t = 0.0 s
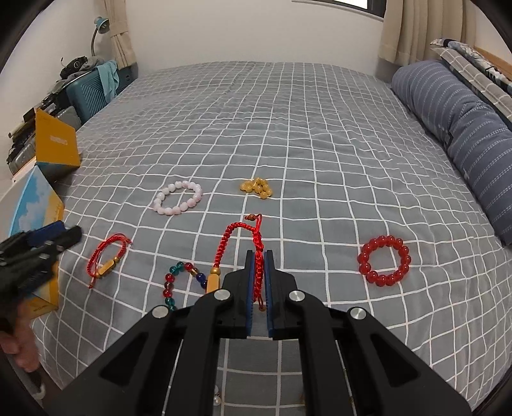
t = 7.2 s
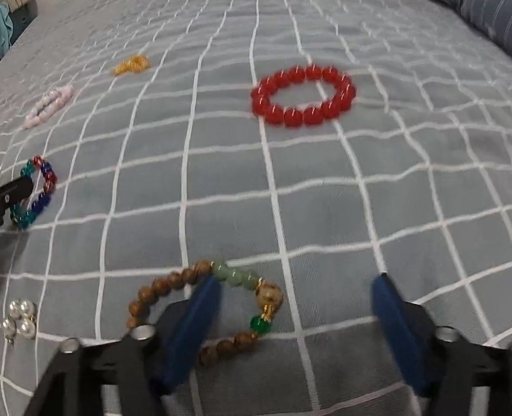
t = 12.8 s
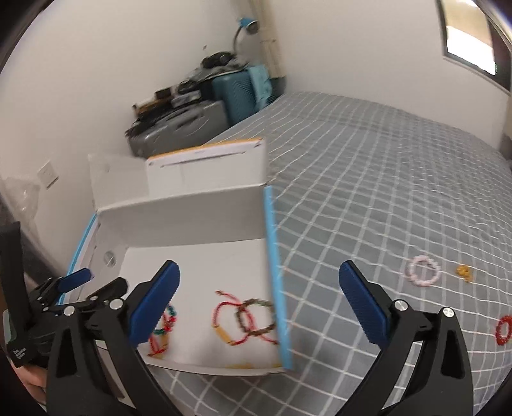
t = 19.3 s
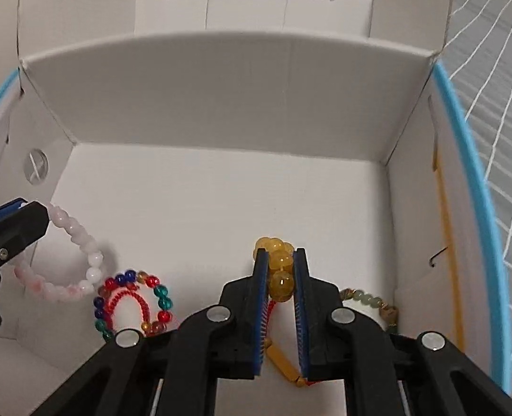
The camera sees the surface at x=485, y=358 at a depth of seventy-eight millimetres.
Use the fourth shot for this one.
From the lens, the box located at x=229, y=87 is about one hundred ninety-four millimetres away.
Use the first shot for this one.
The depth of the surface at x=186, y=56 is eight hundred twenty-three millimetres.
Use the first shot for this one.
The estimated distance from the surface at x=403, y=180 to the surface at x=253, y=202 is three hundred one millimetres.
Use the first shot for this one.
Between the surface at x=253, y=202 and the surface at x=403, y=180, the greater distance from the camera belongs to the surface at x=403, y=180.
